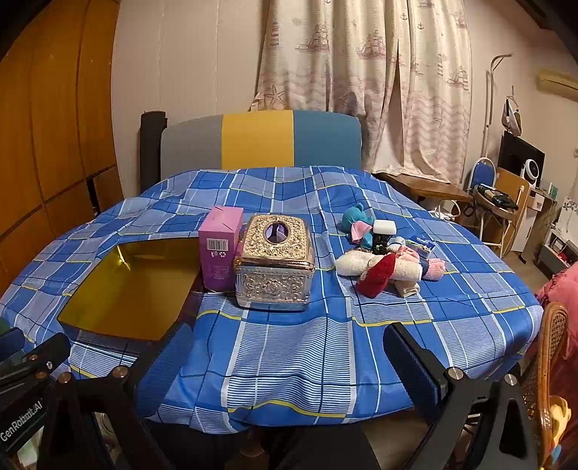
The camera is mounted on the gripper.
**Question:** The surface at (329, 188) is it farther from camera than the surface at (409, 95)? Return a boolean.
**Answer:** false

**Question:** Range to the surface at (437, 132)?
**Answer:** 121 cm

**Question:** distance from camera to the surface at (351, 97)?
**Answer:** 114 cm

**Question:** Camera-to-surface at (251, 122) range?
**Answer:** 112 cm

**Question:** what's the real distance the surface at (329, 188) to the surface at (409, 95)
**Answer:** 99 cm

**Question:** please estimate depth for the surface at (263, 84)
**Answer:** 118 cm

